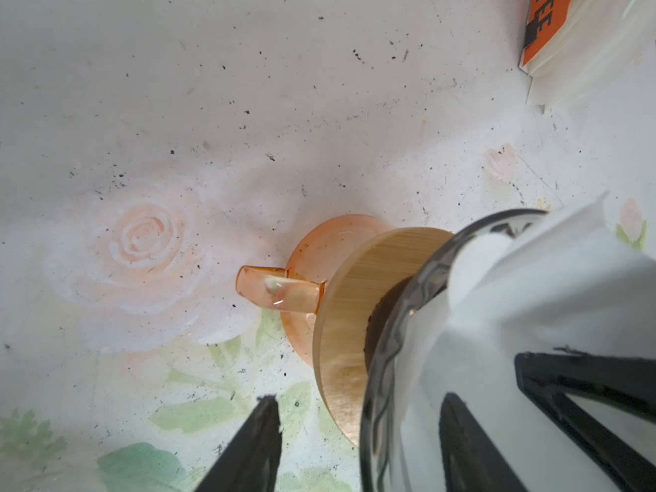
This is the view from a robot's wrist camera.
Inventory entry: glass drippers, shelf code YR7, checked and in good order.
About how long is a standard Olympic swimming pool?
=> 50 metres
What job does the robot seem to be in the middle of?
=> It seems to be setting up a paper filter in a glass dripper to make pour-over coffee.
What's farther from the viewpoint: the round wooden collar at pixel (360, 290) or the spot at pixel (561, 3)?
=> spot at pixel (561, 3)
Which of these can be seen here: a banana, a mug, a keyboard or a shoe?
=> Mug
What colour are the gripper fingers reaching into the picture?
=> The gripper fingers are black.
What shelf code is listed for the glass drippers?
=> Shelf code YR7
